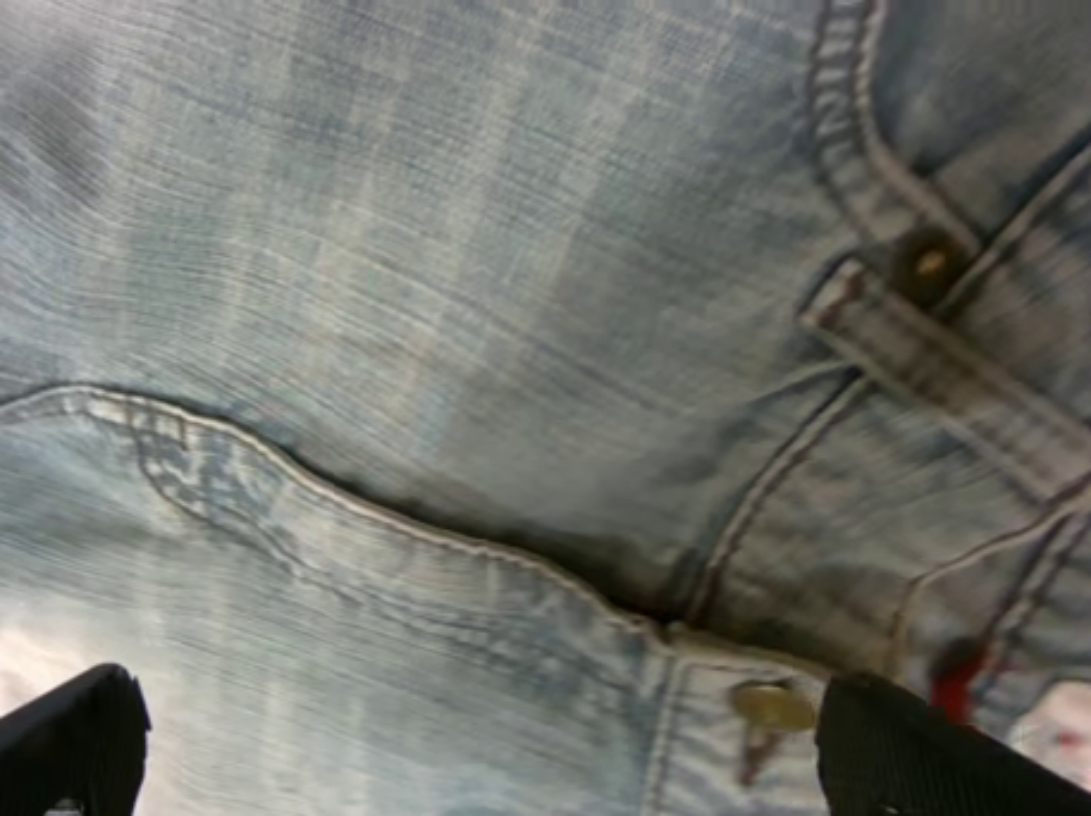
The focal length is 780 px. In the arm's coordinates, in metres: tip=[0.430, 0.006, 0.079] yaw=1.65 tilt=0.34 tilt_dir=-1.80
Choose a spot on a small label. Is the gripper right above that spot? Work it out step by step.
Small label: pixel (1073, 726)
Where the gripper would land: (604, 467)
Offset right in the image: about 0.097 m
Offset up in the image: about -0.043 m
Image right, in the arm's axes = (cos(yaw), sin(yaw)) = (cos(1.65), sin(1.65)) = (-0.079, 0.997)
Image up, in the arm's axes = (-sin(yaw), cos(yaw)) = (-0.997, -0.079)
Move = offset right * image right + offset up * image up = 0.097 * (-0.079, 0.997) + (-0.043) * (-0.997, -0.079) = (0.035, 0.100) m
Target = tip + move = (0.430, 0.006) + (0.035, 0.100) = (0.465, 0.106) m
Length of the move = sqrt(0.035^2 + 0.100^2) = 0.106 m
Lined up (within 0.02 m)? 0.106 >= 0.02, so no
